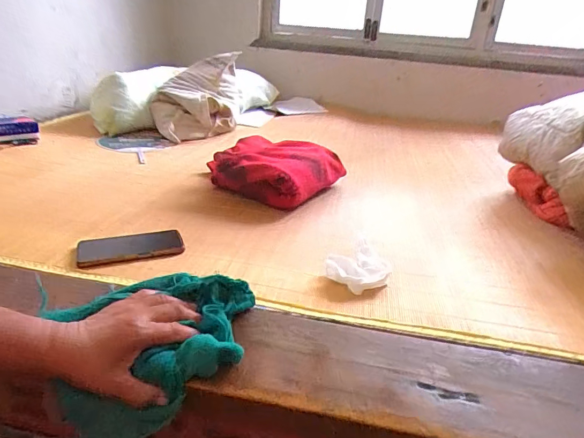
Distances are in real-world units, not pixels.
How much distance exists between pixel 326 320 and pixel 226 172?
1.686 ft

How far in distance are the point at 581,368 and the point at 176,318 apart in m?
0.460

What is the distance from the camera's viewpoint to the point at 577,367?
0.460 meters

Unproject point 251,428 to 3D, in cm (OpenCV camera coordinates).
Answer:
(-4.3, 22.4, 42.8)

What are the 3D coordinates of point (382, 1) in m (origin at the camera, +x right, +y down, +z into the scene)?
(0.477, -1.148, 2.116)

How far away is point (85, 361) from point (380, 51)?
2.108 m

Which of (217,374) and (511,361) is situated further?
(511,361)

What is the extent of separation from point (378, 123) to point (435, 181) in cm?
92.5

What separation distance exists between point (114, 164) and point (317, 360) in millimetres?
894

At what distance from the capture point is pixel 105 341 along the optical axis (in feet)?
1.239

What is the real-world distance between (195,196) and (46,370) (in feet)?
1.922

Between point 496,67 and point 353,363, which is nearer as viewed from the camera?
point 353,363

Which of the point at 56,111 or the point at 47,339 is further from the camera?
the point at 56,111

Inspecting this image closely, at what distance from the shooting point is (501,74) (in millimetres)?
2130

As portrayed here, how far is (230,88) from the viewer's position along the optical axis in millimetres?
1709

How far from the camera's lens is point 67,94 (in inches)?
58.55

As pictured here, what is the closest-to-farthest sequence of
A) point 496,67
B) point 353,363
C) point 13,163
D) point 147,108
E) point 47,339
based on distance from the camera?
1. point 47,339
2. point 353,363
3. point 13,163
4. point 147,108
5. point 496,67

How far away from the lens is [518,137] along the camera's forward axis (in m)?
1.065

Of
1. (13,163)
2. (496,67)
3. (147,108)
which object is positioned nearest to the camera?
(13,163)

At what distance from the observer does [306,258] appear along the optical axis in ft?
2.150

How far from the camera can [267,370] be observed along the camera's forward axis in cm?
41.8

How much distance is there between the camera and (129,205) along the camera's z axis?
2.700 ft

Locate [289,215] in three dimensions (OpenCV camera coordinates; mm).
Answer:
(-6, -7, 843)
